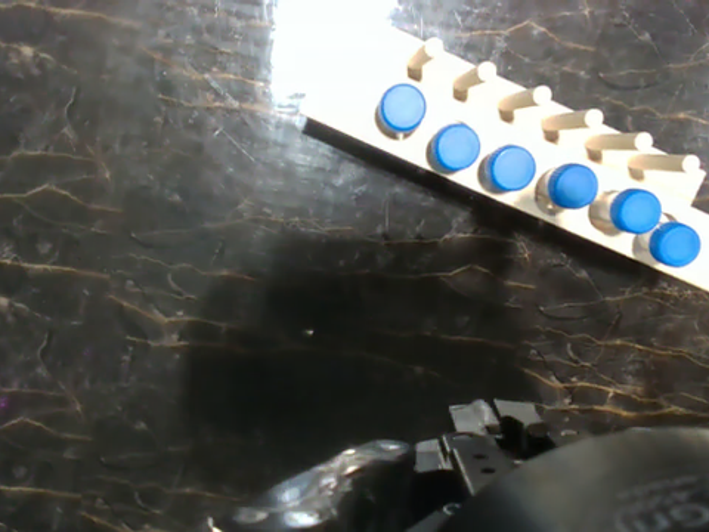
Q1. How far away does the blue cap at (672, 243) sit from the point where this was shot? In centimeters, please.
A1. 31.0

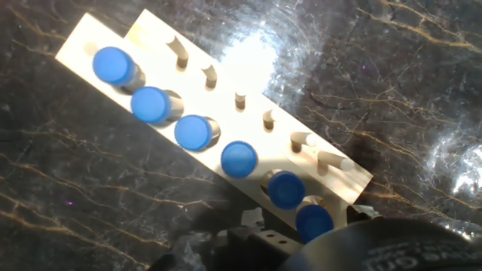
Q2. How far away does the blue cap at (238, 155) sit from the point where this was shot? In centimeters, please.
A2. 19.0

